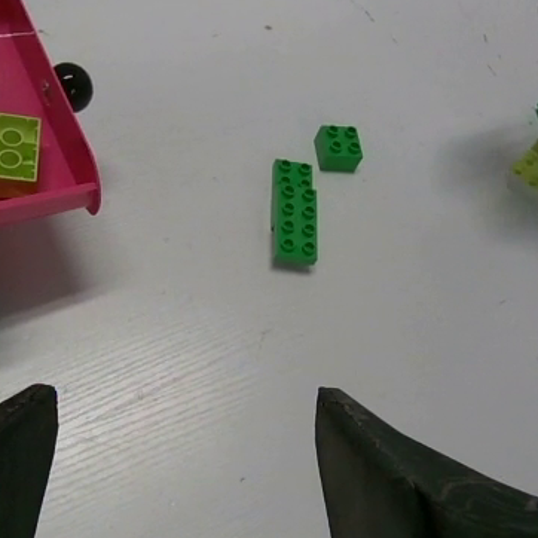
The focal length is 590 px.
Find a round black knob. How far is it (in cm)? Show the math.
Pixel: (75, 79)
Edge pixels: (67, 63), (86, 106)
Size in the image = √((86 - 67)² + (106 - 63)²) = 47 px
True size ≈ 2.8 cm
Distance from the camera = focal length · true size / size in the image = 590 · 2.8 / 47 = 35.1 cm
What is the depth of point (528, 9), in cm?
62.2
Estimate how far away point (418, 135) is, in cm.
52.2
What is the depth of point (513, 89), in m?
0.57
